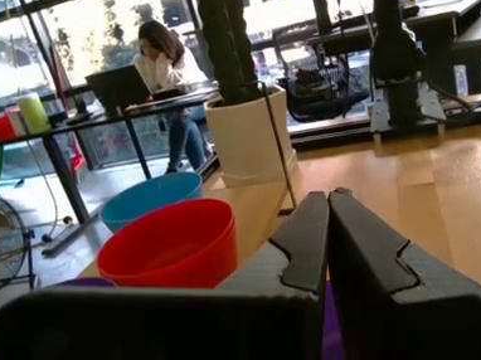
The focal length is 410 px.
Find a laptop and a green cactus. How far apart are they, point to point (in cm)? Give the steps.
Laptop: at (118, 88), depth ≈ 234.7 cm
Green cactus: at (223, 22), depth ≈ 59.1 cm
Offset across the image ≈ 89.8 cm
Depth offset = 234.7 - 59.1 = 175.6 cm
Distance = √(offset across the image² + depth offset²) = √(89.8² + 175.6²) = 197.2 cm
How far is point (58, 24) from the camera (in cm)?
343.5
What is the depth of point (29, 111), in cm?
227.2
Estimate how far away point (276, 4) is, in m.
3.196
